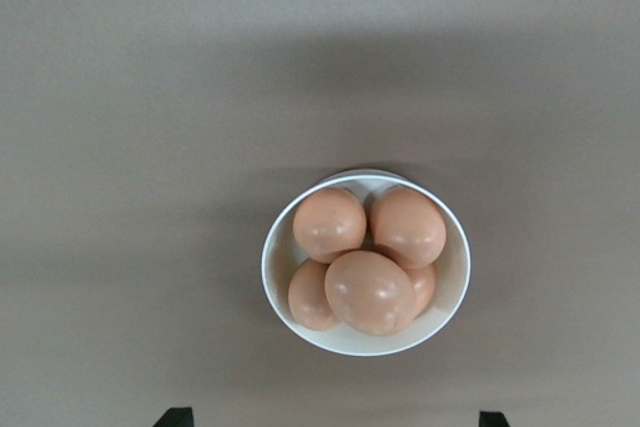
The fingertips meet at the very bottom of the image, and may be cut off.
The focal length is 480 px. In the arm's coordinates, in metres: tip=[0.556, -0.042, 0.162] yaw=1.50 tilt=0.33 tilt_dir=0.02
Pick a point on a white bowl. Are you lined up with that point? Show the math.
White bowl: at (282, 256)
Where the gripper would land: (343, 283)
Gap right in the picture: about -0.037 m
Gap up in the picture: about -0.006 m, ignoring height (the point only appears above the landing spot because of the viewpoint)
Picture right, in the arm's axes = (cos(yaw), sin(yaw)) = (cos(1.50), sin(1.50)) = (0.071, 0.997)
Picture up, in the arm's axes = (-sin(yaw), cos(yaw)) = (-0.997, 0.071)
Move = gap right * picture right + gap up * picture up = -0.037 * (0.071, 0.997) + (-0.006) * (-0.997, 0.071) = (0.003, -0.037) m
Target = tip + move = (0.556, -0.042) + (0.003, -0.037) = (0.559, -0.079) m
Distance to move = sqrt(0.003^2 + (-0.037)^2) = 0.037 m
Lined up (within 0.02 m)? 0.037 >= 0.02, so no
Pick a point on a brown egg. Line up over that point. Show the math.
Brown egg: at (371, 292)
Where the gripper would land: (343, 283)
Gap right in the picture: about 0.014 m
Gap up in the picture: about -0.005 m
Picture right, in the arm's axes = (cos(yaw), sin(yaw)) = (cos(1.50), sin(1.50)) = (0.071, 0.997)
Picture up, in the arm's axes = (-sin(yaw), cos(yaw)) = (-0.997, 0.071)
Move = gap right * picture right + gap up * picture up = 0.014 * (0.071, 0.997) + (-0.005) * (-0.997, 0.071) = (0.006, 0.014) m
Target = tip + move = (0.556, -0.042) + (0.006, 0.014) = (0.562, -0.028) m
Distance to move = sqrt(0.006^2 + 0.014^2) = 0.015 m
Lined up before the move (within 0.02 m)? 0.015 < 0.02, so yes
